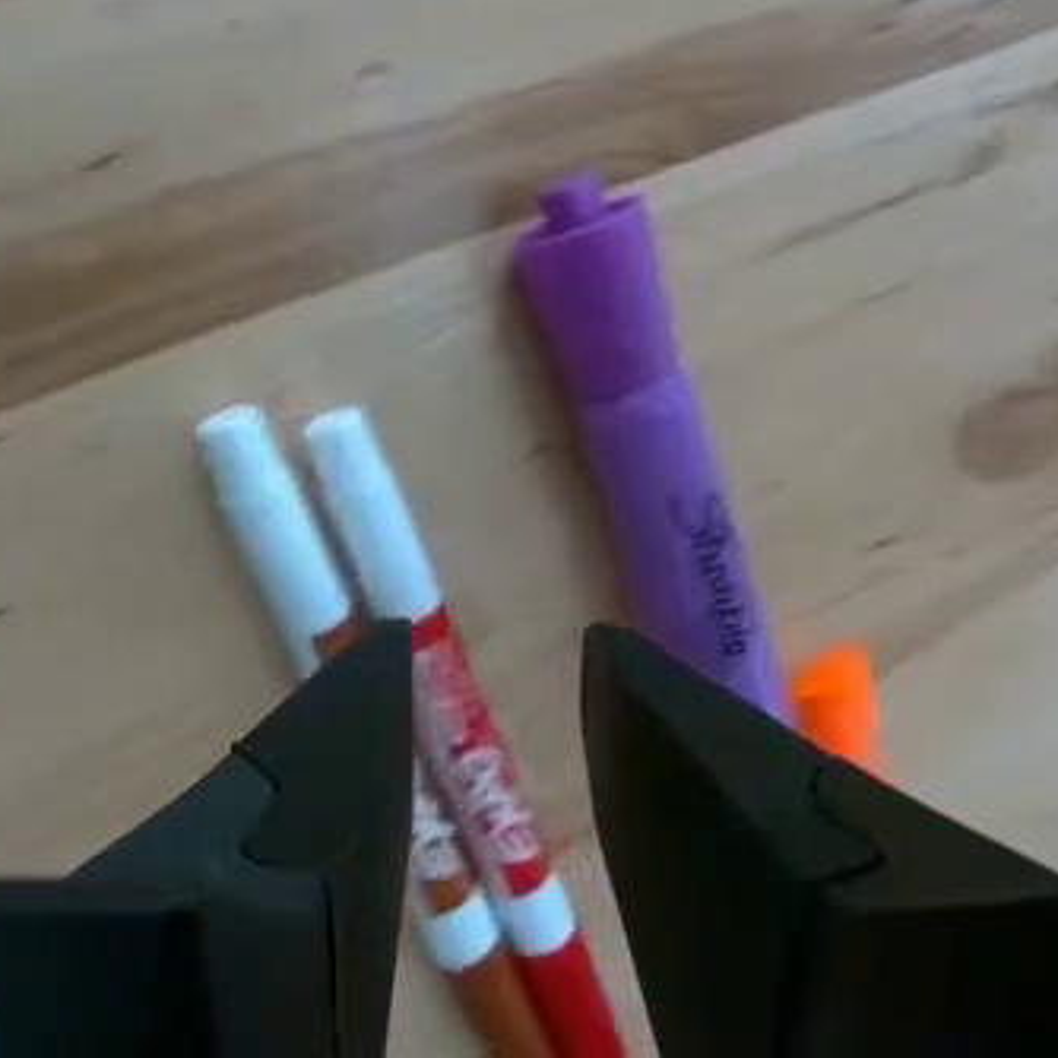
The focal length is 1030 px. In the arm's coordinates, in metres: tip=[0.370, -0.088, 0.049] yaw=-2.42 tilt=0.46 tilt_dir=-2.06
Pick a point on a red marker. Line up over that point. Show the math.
Red marker: at (464, 745)
Spot straight below the gripper: (381, 589)
Offset right in the picture ≈ 0.013 m
Offset up in the picture ≈ -0.026 m
Picture right, in the arm's axes = (cos(yaw), sin(yaw)) = (cos(-2.42), sin(-2.42)) = (-0.751, -0.661)
Picture up, in the arm's axes = (-sin(yaw), cos(yaw)) = (0.661, -0.751)
Move = offset right × picture right + offset up × picture up = 0.013 × (-0.751, -0.661) + (-0.026) × (0.661, -0.751) = (-0.027, 0.011) m
Goal = tip + move = (0.370, -0.088) + (-0.027, 0.011) = (0.343, -0.077) m
Distance to move = √((-0.027)² + 0.011²) = 0.029 m
Already lined up (within 0.02 m)? 0.029 ≥ 0.02, so no
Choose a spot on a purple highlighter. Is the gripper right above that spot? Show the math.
Purple highlighter: at (584, 251)
Spot straight below the gripper: (381, 589)
Offset right in the picture ≈ 0.027 m
Offset up in the picture ≈ 0.046 m
Picture right, in the arm's axes = (cos(yaw), sin(yaw)) = (cos(-2.42), sin(-2.42)) = (-0.751, -0.661)
Picture up, in the arm's axes = (-sin(yaw), cos(yaw)) = (0.661, -0.751)
Move = offset right × picture right + offset up × picture up = 0.027 × (-0.751, -0.661) + 0.046 × (0.661, -0.751) = (0.010, -0.052) m
Goal = tip + move = (0.370, -0.088) + (0.010, -0.052) = (0.380, -0.140) m
Distance to move = √(0.010² + (-0.052)²) = 0.053 m
Lined up (within 0.02 m)? 0.053 ≥ 0.02, so no
